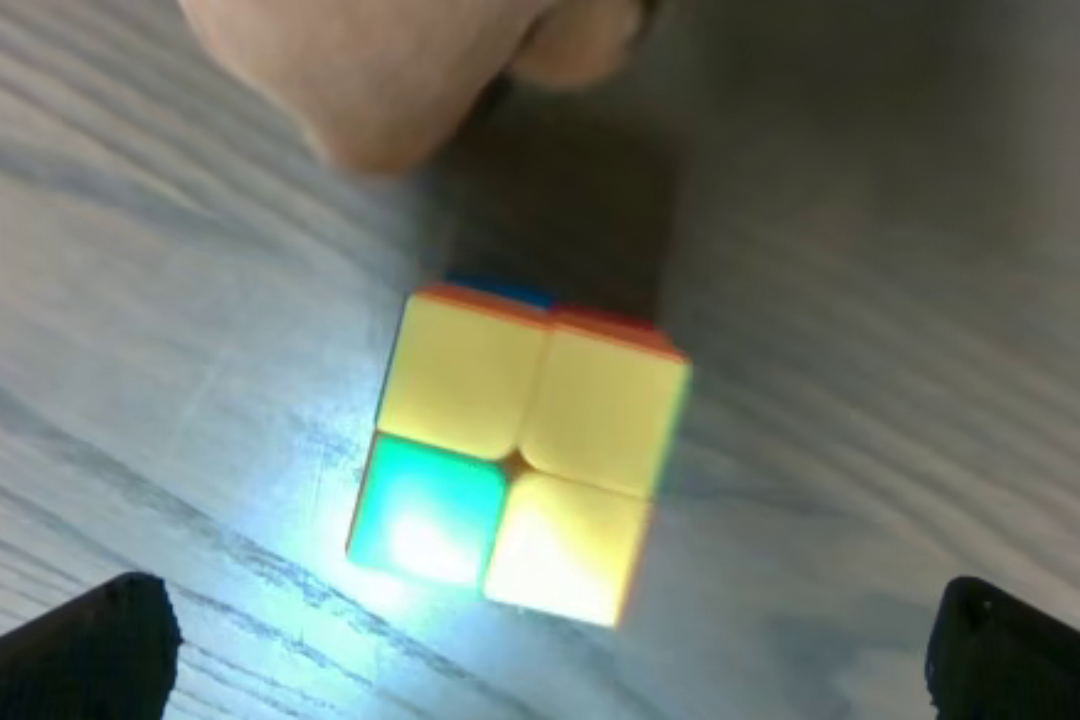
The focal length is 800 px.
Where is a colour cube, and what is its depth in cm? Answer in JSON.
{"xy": [538, 385], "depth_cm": 13.4}
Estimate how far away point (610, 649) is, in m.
0.195
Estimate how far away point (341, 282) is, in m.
0.184
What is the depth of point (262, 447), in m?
0.189
